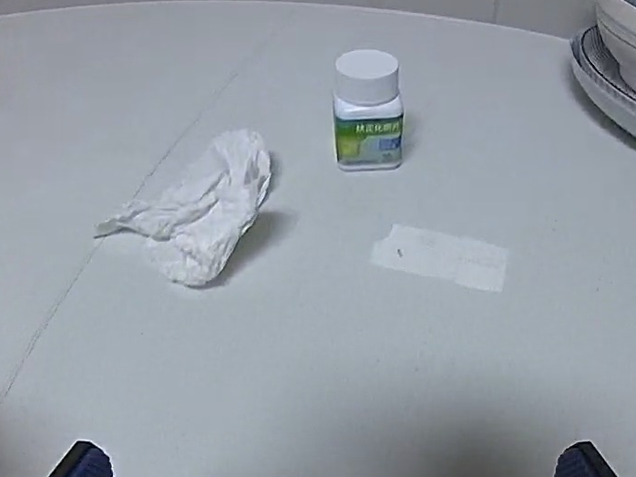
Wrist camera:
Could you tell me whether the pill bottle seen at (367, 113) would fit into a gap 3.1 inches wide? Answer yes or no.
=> yes
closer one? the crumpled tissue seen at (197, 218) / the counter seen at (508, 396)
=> the counter
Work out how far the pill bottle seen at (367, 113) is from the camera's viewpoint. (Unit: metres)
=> 0.307 metres
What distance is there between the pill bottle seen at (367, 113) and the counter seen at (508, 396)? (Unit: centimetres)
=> 17.3 centimetres
